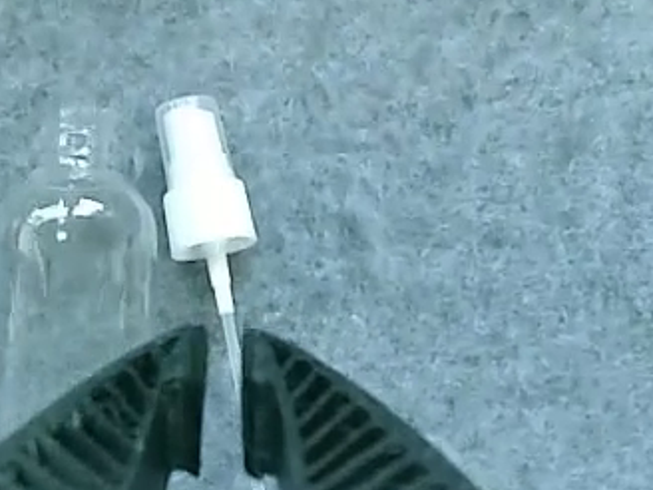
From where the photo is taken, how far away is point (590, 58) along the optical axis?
0.857 feet

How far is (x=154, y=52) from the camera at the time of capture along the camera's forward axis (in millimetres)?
252

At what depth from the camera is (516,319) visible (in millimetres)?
249

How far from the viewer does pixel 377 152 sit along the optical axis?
252 mm

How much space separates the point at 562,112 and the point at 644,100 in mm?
24

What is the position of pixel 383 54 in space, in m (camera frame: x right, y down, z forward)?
(0.016, -0.055, 0.257)

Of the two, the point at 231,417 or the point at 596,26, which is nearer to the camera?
the point at 231,417

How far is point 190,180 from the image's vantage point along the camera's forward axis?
0.230m

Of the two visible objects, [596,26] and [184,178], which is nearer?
[184,178]

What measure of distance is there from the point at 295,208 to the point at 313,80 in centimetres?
3.7

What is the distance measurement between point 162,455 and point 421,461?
0.032 metres

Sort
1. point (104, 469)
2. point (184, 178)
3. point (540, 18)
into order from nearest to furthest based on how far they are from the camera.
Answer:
point (104, 469), point (184, 178), point (540, 18)

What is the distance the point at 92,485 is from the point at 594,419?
0.180m

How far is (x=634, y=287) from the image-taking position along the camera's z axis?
0.828 ft

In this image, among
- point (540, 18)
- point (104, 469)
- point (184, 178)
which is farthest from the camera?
point (540, 18)

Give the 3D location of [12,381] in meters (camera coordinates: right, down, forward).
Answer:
(-0.083, 0.036, 0.237)

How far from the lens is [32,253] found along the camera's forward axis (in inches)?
9.51

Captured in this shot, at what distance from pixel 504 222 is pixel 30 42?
14.3cm

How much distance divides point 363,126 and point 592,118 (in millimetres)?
65

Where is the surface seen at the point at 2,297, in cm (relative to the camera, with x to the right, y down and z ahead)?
(-8.7, 1.4, 23.9)

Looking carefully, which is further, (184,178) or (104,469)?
(184,178)

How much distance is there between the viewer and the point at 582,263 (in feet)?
0.828

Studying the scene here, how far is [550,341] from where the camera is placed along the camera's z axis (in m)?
0.249
